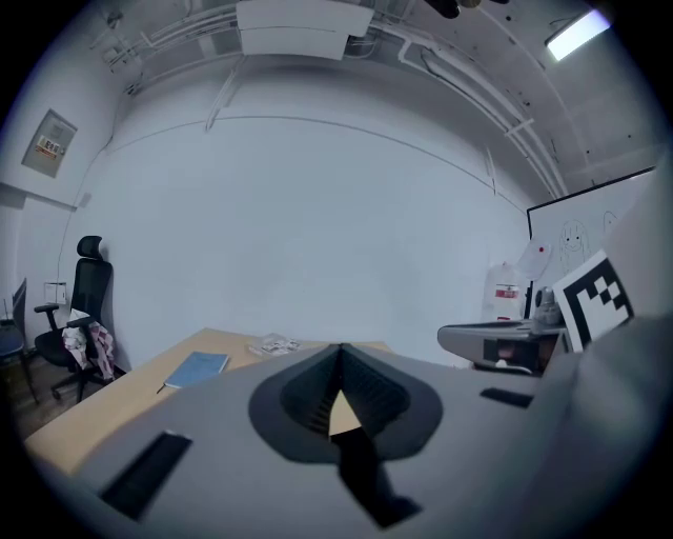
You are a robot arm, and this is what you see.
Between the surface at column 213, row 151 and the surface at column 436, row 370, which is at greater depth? surface at column 213, row 151
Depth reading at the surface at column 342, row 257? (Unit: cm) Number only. 83.5
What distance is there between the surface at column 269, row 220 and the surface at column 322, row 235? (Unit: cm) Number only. 28.9
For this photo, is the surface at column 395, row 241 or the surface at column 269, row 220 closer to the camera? surface at column 269, row 220
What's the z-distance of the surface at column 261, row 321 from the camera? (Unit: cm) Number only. 75.3
